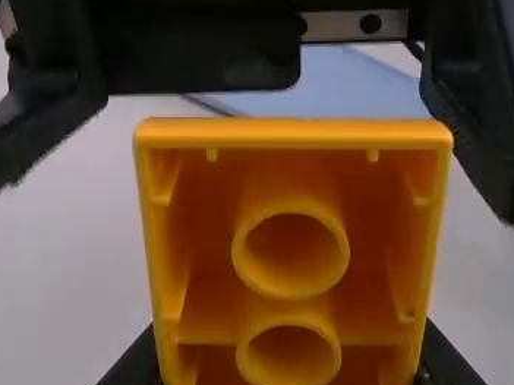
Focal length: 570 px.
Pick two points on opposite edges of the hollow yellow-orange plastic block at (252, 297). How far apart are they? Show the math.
Actual span ≈ 3.3 cm
Edges: (153, 297), (426, 297)
Apparent span = 426 - 153 = 273 px
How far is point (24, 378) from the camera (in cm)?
30.6
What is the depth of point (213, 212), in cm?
7.4
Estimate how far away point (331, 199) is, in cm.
6.9
